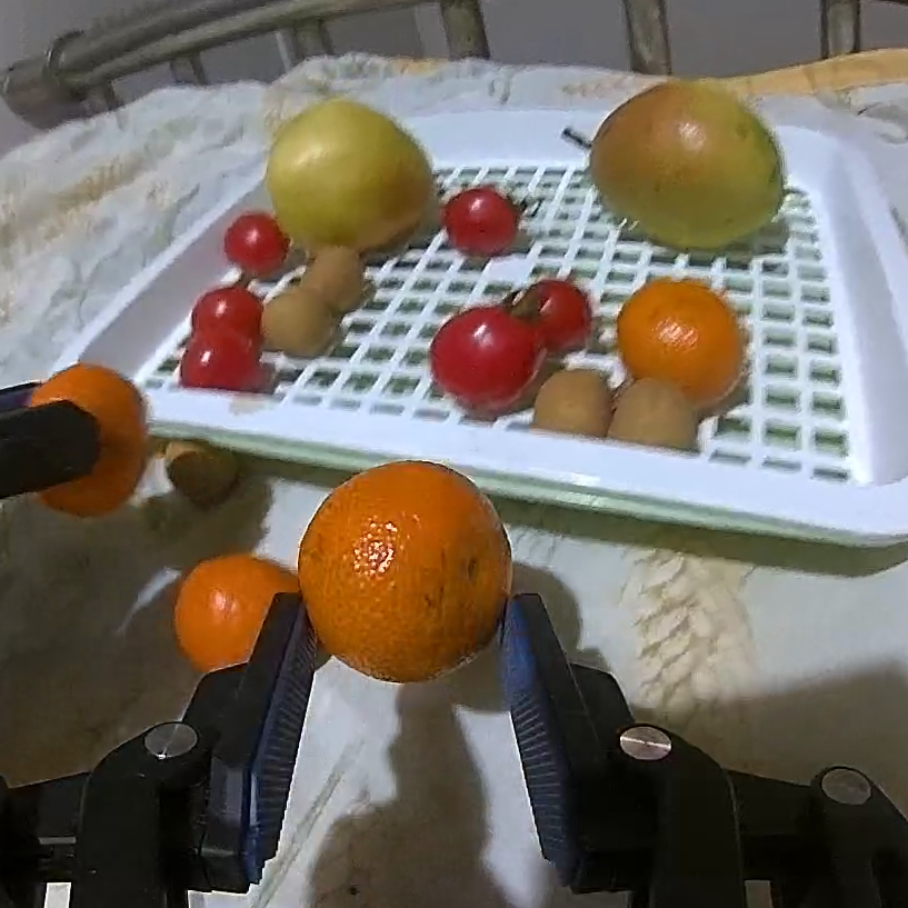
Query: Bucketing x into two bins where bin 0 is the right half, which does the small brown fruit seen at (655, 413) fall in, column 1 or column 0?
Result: Column 0
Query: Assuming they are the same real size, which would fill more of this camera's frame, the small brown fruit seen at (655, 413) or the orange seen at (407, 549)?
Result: The orange
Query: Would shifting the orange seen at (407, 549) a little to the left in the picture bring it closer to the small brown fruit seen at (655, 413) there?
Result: No
